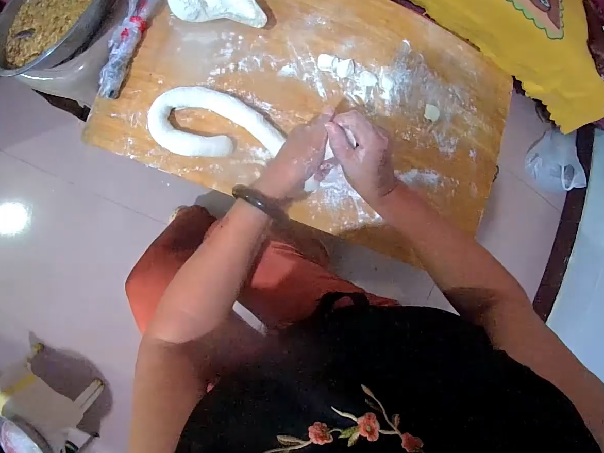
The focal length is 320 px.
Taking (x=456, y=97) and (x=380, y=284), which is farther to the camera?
(x=380, y=284)

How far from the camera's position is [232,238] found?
336 millimetres

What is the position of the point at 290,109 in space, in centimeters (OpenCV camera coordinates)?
(-1.6, -17.7, 46.1)

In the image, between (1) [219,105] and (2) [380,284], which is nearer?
(1) [219,105]

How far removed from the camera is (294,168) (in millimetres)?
353

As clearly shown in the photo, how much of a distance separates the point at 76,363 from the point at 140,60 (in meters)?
0.973

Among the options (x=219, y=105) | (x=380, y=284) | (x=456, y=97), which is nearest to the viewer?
(x=219, y=105)

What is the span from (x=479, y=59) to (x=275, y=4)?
0.396m

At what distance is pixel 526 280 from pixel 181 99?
63.48 inches

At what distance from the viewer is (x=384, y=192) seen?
0.379 meters

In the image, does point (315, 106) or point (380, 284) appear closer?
point (315, 106)

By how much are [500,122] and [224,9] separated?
20.70 inches

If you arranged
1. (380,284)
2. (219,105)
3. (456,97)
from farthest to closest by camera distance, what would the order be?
(380,284)
(456,97)
(219,105)

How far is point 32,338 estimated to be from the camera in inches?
31.77

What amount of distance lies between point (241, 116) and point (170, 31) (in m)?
0.217

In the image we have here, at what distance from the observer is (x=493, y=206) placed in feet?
3.565

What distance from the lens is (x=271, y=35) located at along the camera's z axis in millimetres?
448

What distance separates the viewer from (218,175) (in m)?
0.463

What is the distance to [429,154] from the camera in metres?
0.496

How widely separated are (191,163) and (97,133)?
0.177 m

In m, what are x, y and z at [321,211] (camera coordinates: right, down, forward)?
(0.030, -0.023, 0.479)

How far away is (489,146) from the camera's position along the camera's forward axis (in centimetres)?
50.5

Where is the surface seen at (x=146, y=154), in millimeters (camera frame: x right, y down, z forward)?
(-238, -114, 443)
